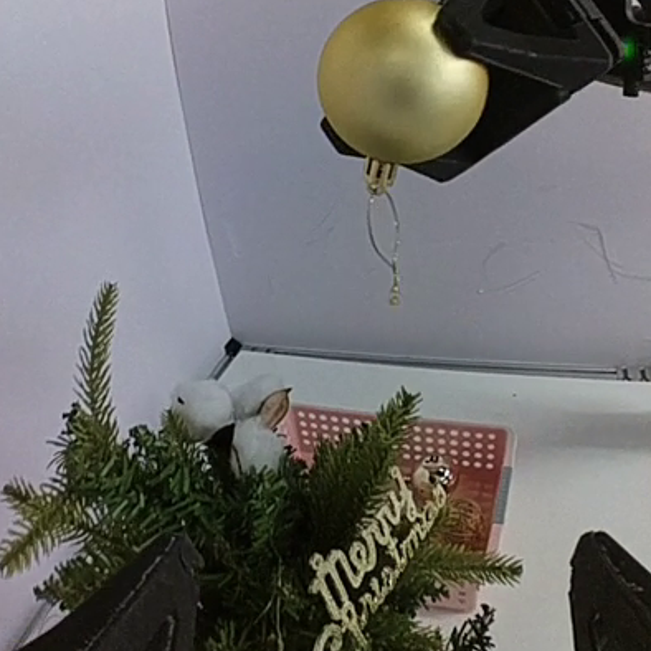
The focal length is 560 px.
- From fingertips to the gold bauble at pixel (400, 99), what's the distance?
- roughly 12.5 cm
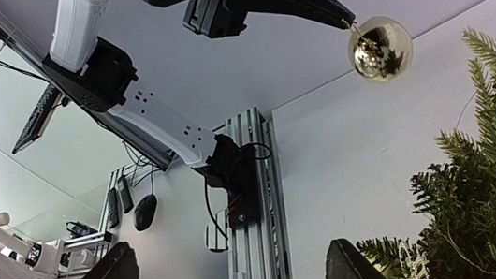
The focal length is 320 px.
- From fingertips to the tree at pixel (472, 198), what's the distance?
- roughly 15.5 cm
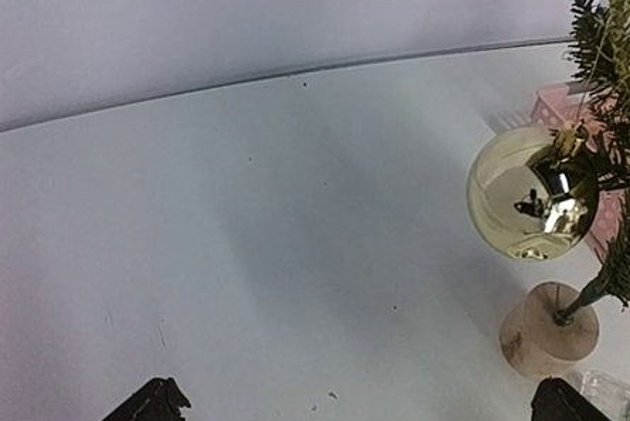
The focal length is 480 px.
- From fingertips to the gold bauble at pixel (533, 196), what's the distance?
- roughly 11.6 cm
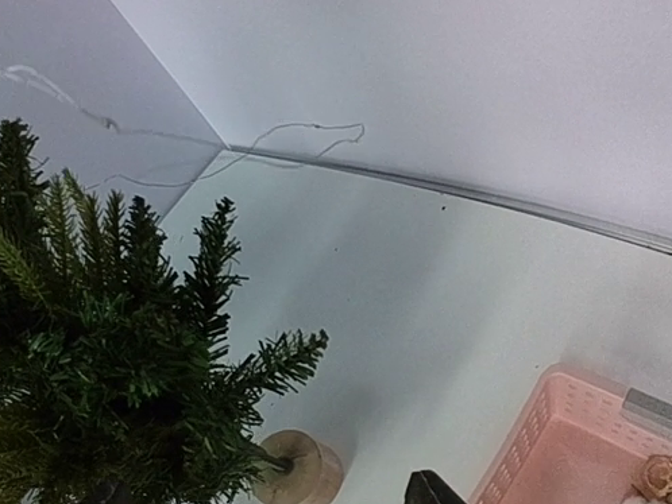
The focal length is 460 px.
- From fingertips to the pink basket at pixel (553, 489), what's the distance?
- roughly 32.9 cm
